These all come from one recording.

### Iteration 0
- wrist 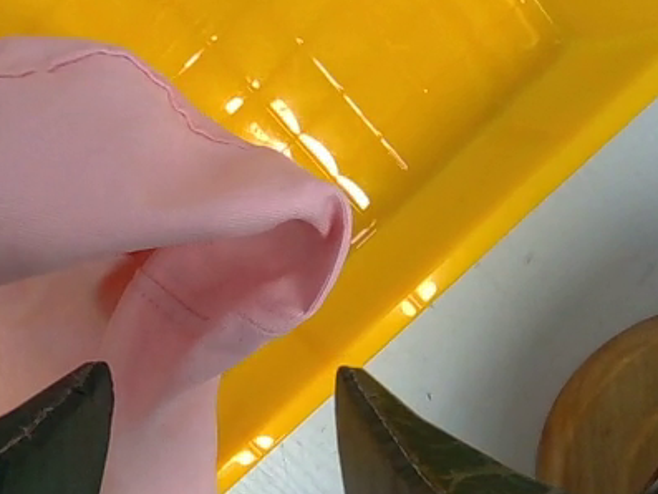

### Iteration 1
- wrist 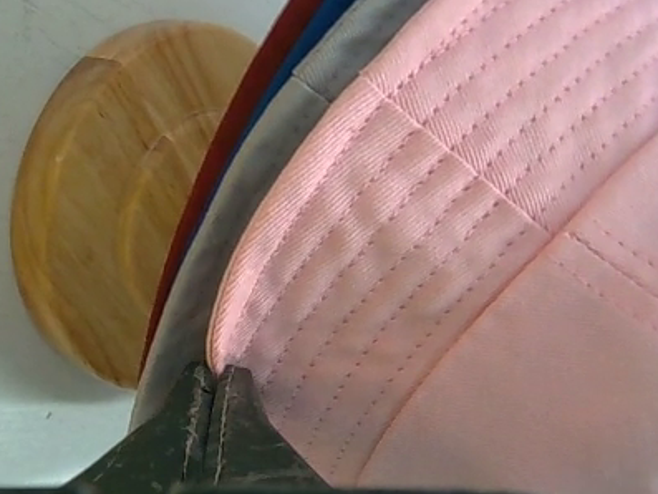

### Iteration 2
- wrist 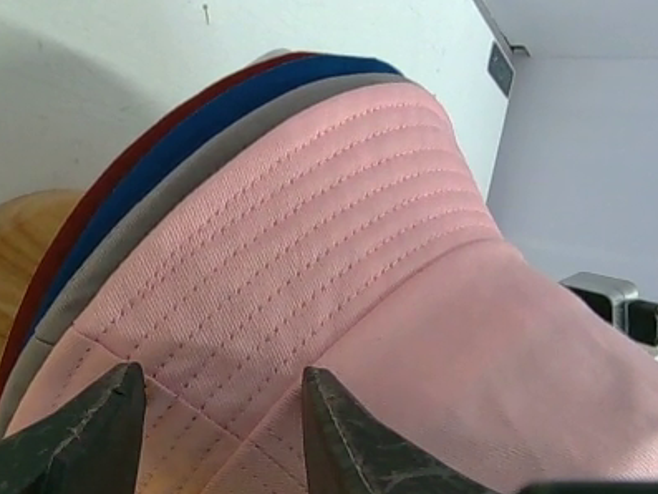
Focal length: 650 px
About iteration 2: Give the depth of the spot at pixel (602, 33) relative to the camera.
Its depth is about 0.833m.
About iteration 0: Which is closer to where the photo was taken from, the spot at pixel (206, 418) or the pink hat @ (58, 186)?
The pink hat @ (58, 186), it seems.
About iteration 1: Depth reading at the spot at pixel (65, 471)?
I'd say 0.266m.
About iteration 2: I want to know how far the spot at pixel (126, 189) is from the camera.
Roughly 0.160m.
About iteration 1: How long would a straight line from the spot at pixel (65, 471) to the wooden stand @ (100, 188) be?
Straight line: 0.131m.
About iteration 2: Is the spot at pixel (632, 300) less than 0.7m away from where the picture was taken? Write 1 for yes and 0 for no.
1
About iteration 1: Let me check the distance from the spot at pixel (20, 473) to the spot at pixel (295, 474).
I'd say 0.212m.
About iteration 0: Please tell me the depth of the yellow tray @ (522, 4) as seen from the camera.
Around 0.302m.
